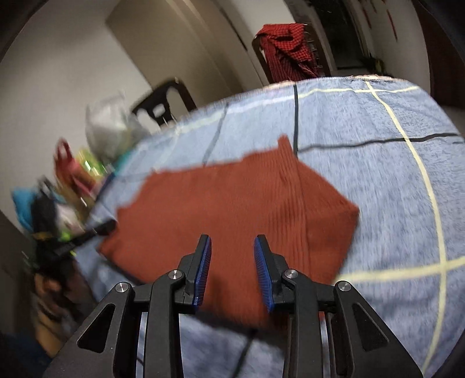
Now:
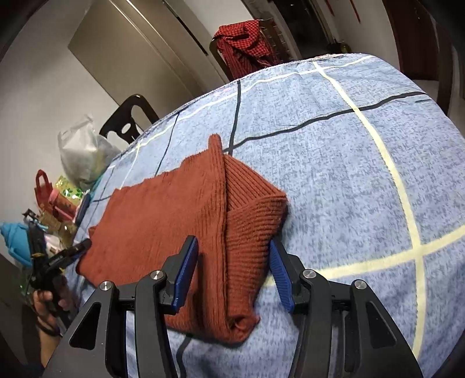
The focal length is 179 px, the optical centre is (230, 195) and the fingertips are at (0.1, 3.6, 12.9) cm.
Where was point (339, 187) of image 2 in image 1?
[395, 206]
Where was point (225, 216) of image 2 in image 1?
[305, 218]
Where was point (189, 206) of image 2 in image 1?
[259, 203]
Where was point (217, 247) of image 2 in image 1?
[302, 246]
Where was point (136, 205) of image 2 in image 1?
[182, 192]
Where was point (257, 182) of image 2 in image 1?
[330, 191]
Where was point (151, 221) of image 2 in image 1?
[206, 212]
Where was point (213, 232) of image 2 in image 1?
[296, 232]
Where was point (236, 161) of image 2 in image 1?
[306, 166]
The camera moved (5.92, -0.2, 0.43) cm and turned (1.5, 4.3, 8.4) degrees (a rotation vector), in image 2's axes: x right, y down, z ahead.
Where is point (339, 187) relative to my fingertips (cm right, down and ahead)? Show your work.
Match in image 1: (395, 206)
Lens distortion: too large to triangulate
Estimated depth ≈ 11.7 cm
Right of the camera ≈ 8.1 cm
Down from the camera ≈ -0.6 cm
From the fingertips = (right, down, depth) − fingertips = (8.1, -0.6, 11.7) − (0.1, 3.6, 12.9) = (8.0, -4.2, -1.2) cm
Between the fingers? no
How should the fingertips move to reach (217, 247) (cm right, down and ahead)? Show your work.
Match in image 1: (302, 246)
Lens distortion: too large to triangulate
Estimated depth ≈ 12.0 cm
Right of the camera = (x − centre x) × depth / focal length = (217 − 230) × 12.0 / 179 = -0.9 cm
Down from the camera = (y − centre y) × depth / focal length = (247 − 195) × 12.0 / 179 = 3.5 cm
From the fingertips = (right, down, depth) − fingertips = (-0.9, 3.5, 12.0) − (0.1, 3.6, 12.9) = (-1.0, -0.1, -0.9) cm
Between the fingers? yes
